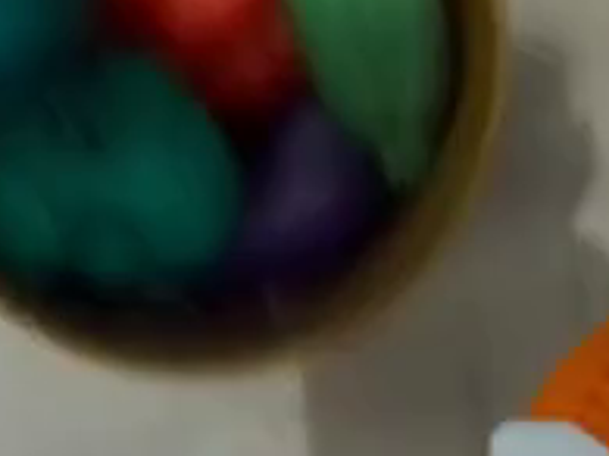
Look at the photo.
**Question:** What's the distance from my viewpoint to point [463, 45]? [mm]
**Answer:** 279 millimetres

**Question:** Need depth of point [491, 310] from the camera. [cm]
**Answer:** 35.8 centimetres

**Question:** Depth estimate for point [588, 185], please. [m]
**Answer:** 0.358 metres

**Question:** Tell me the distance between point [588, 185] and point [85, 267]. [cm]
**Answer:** 16.4 centimetres

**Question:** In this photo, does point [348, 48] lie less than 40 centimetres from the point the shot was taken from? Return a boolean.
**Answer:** true

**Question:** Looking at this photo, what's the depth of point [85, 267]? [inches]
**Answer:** 11.1 inches

